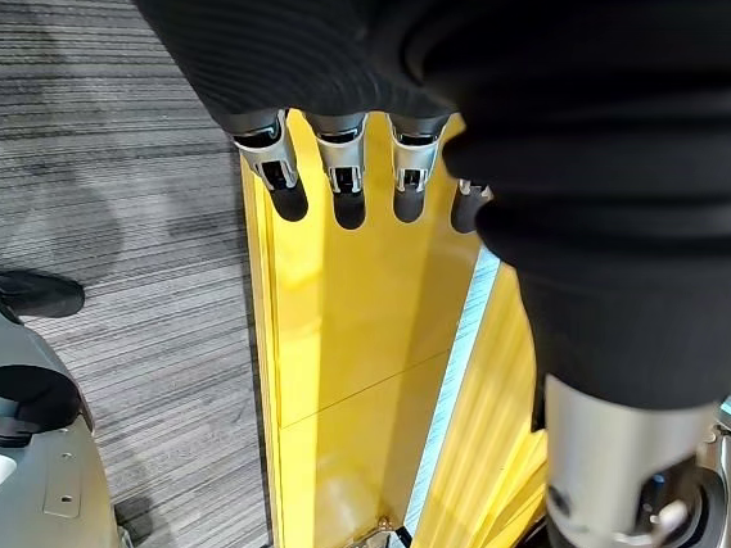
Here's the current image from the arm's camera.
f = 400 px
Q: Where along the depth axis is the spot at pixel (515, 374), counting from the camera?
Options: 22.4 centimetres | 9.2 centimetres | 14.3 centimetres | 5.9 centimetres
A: 22.4 centimetres
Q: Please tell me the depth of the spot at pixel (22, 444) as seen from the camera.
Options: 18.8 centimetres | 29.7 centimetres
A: 29.7 centimetres
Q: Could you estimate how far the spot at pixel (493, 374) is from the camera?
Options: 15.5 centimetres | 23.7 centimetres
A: 23.7 centimetres
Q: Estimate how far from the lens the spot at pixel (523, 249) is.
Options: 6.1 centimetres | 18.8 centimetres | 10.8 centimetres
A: 6.1 centimetres
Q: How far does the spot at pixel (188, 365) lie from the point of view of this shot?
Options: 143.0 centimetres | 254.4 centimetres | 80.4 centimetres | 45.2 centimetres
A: 80.4 centimetres
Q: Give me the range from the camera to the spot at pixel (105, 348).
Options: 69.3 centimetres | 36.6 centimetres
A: 69.3 centimetres
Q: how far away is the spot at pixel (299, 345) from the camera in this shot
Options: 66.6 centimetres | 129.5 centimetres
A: 66.6 centimetres
